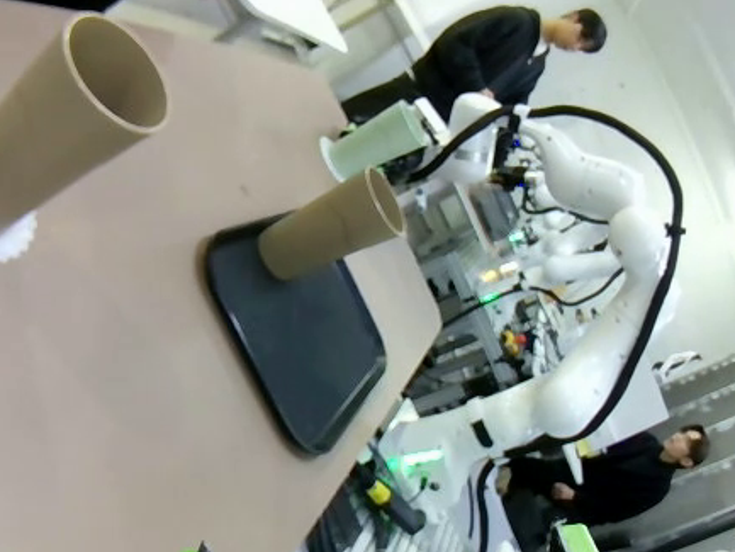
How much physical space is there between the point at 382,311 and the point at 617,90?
198.50 inches

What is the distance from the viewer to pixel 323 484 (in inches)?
24.99

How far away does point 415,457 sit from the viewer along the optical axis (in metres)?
1.14

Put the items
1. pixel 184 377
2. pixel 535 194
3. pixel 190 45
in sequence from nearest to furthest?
pixel 184 377
pixel 190 45
pixel 535 194

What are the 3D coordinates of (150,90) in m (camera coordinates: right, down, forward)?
(-0.136, -0.120, 0.366)

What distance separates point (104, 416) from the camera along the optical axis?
416mm

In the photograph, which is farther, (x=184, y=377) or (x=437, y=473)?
(x=437, y=473)

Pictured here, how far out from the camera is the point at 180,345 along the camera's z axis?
53.0 centimetres

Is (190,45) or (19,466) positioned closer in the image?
(19,466)

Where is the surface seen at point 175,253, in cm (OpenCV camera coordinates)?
(-18.4, -2.3, 57.7)

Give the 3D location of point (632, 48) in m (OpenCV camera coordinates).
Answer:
(2.396, -2.103, 5.044)

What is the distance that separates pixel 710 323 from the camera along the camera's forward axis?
16.792ft

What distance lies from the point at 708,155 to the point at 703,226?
0.69 metres

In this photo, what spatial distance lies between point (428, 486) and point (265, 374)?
63.2 centimetres

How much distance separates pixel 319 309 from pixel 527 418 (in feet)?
1.65

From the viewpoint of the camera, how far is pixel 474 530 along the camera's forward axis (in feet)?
4.46

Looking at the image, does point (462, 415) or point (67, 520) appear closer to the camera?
point (67, 520)

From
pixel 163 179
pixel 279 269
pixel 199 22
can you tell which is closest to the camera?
pixel 163 179

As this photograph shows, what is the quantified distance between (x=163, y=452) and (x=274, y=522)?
0.466 feet

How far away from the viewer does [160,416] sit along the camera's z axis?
1.537 ft

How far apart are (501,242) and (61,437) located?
2343 mm

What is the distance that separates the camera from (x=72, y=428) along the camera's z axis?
15.15 inches

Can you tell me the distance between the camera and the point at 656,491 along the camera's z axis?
2616mm
